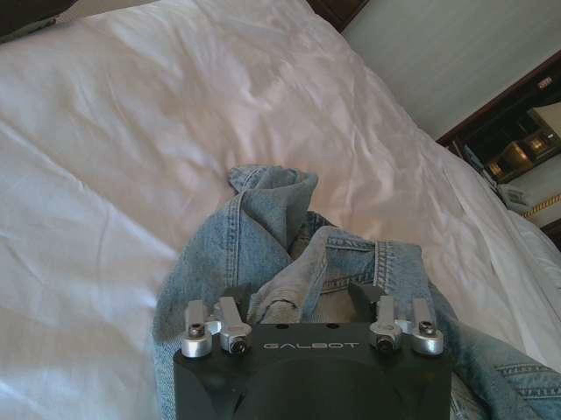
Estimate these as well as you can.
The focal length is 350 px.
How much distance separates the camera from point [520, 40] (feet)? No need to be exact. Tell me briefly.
Estimated at 10 feet.
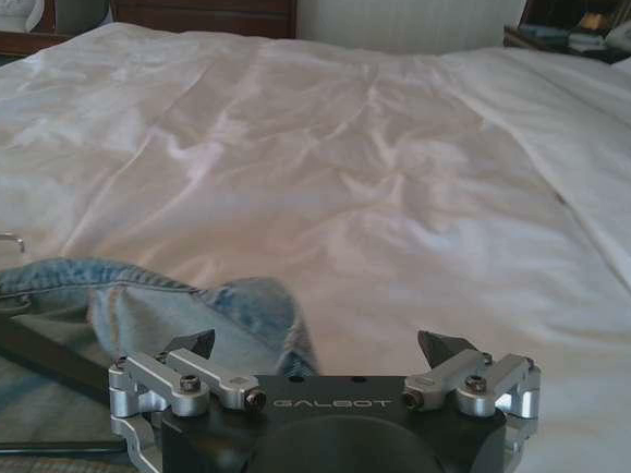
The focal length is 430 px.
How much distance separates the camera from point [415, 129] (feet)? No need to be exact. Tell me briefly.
Estimated at 3 feet.
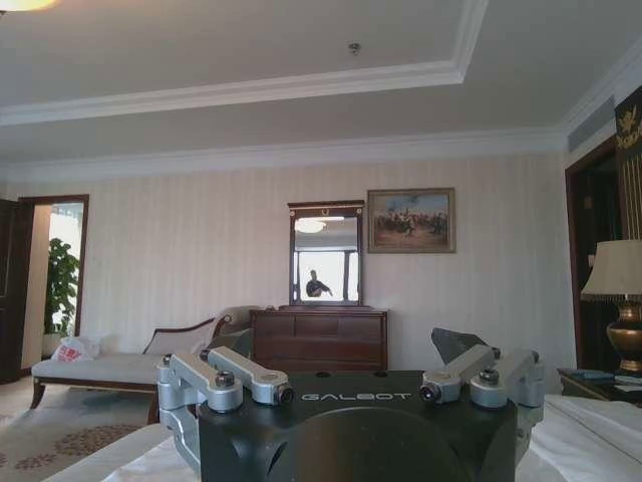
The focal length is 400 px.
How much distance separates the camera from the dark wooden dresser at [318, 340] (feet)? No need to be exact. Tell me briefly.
Estimated at 11 feet.
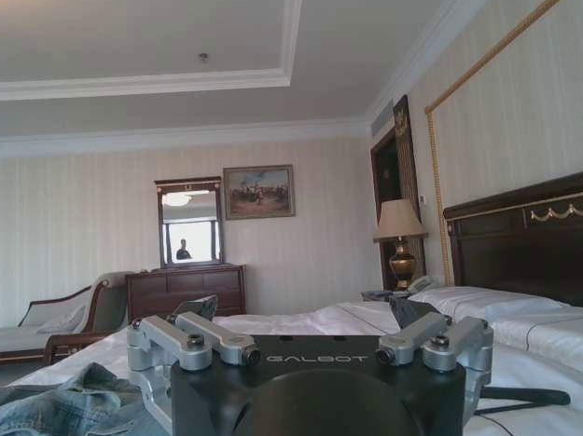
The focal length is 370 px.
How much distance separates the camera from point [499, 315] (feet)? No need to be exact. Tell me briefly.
Estimated at 5 feet.
